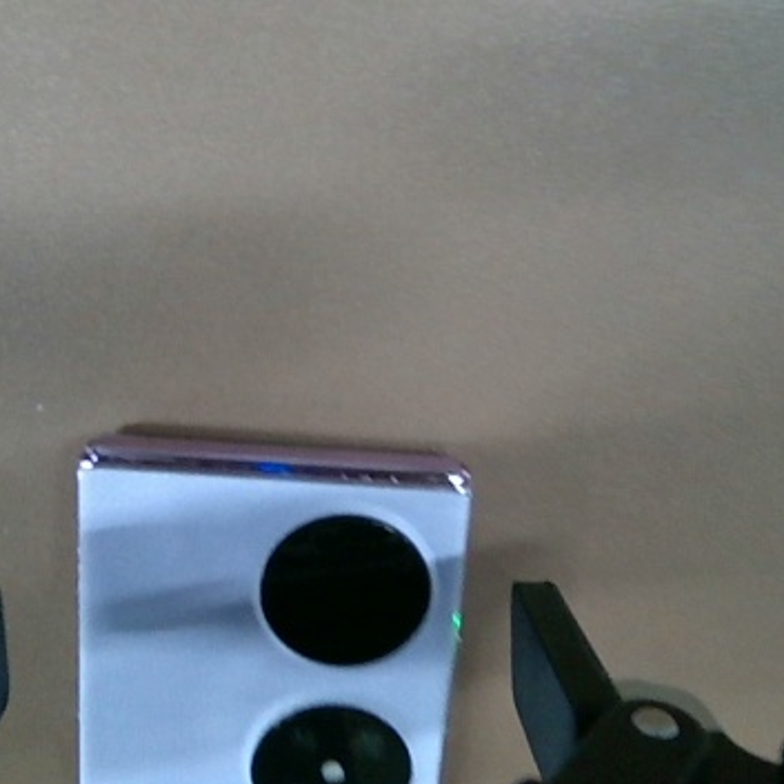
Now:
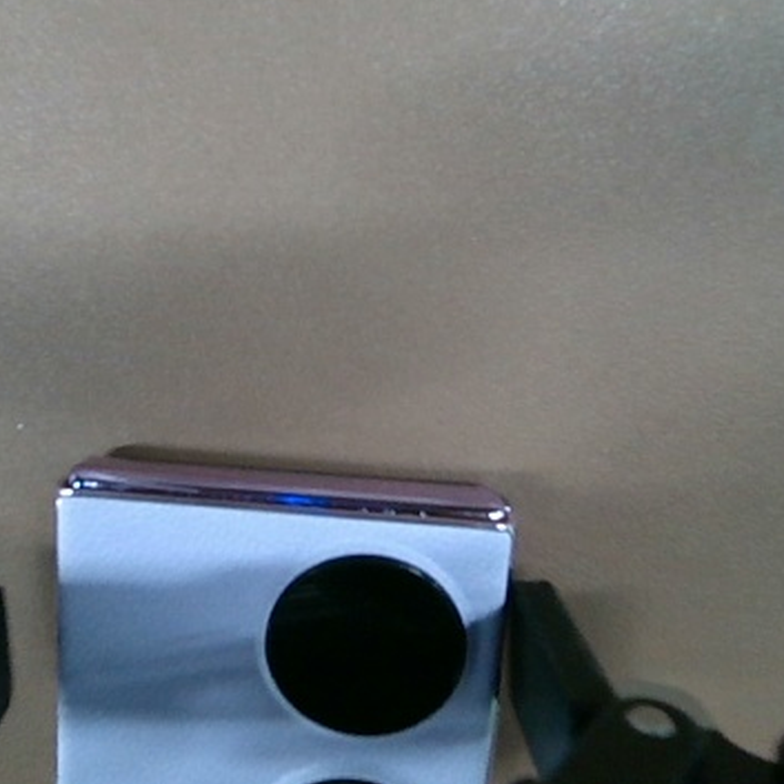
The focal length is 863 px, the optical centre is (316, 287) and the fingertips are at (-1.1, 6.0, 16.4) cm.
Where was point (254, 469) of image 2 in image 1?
[249, 442]
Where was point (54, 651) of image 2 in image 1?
[73, 605]
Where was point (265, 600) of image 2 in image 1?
[260, 554]
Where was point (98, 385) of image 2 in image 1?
[109, 368]
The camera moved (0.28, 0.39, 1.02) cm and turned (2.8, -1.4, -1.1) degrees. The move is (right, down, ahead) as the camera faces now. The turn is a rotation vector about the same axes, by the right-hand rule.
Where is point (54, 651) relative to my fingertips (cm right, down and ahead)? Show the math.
Same point in image 1: (73, 605)
Lens distortion: small
Without the rotation = (73, 605) rotated by (-2.8, 1.4, 1.1) degrees = (85, 647)
Parallax in x = 85 - 54 = 31 px
Pixels from centre = 85 - 316 = -231 px
Depth = (focal length · move right - pixels from centre · move ahead) / parallax = (863 · 0.28 - (-231) · 1.02) / 31 = (241.64 - (-235.62)) / 31 = 477.26 / 31 = 15.4 cm
Right of the camera = (x - centre x) · depth / focal length = (54 - 316) · 15.4 / 863 = -4.7 cm
Down from the camera = (y - centre y) · depth / focal length = (651 - 287) · 15.4 / 863 = 6.5 cm
From the fingertips = (right, down, depth) - fingertips = (-4.7, 6.5, 15.4) - (-1.1, 6.0, 16.4) = (-3.6, 0.5, -1.0) cm
Would closing now pinch that exact spot? maybe
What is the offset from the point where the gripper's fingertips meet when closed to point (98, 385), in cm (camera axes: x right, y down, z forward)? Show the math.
Same point in image 1: (109, 368)
Lens distortion: small
Without the rotation = (109, 368) rotated by (-2.8, 1.4, 1.1) degrees = (128, 406)
Parallax in x = 128 - 98 = 30 px
Pixels from centre = 128 - 316 = -188 px
Depth = (focal length · move right - pixels from centre · move ahead) / parallax = (863 · 0.28 - (-188) · 1.02) / 30 = (241.64 - (-191.76)) / 30 = 433.4 / 30 = 14.4 cm
Right of the camera = (x - centre x) · depth / focal length = (98 - 316) · 14.4 / 863 = -3.6 cm
Down from the camera = (y - centre y) · depth / focal length = (385 - 287) · 14.4 / 863 = 1.6 cm
From the fingertips = (right, down, depth) - fingertips = (-3.6, 1.6, 14.4) - (-1.1, 6.0, 16.4) = (-2.5, -4.4, -2.0) cm
Would closing now pinch that exact spot? no
